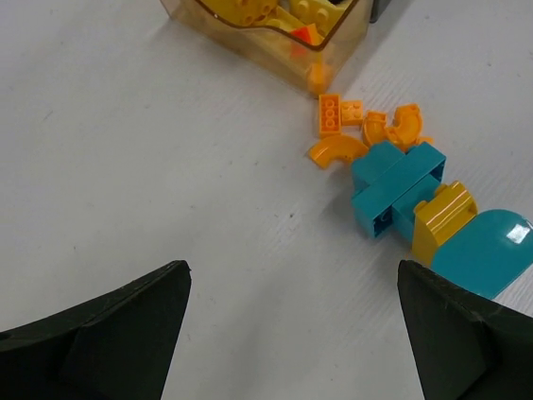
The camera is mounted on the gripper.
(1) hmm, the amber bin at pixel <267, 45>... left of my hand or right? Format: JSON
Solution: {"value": "left"}
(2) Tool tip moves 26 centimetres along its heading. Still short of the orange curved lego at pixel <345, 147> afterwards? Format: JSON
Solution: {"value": false}
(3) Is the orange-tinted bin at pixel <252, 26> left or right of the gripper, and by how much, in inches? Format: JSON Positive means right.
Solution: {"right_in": -1.1}
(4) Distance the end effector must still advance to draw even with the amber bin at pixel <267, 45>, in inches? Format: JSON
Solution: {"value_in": 7.0}
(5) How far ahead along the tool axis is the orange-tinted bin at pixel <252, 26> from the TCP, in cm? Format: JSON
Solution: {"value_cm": 17.5}
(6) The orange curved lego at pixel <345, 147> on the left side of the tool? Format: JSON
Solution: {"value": false}
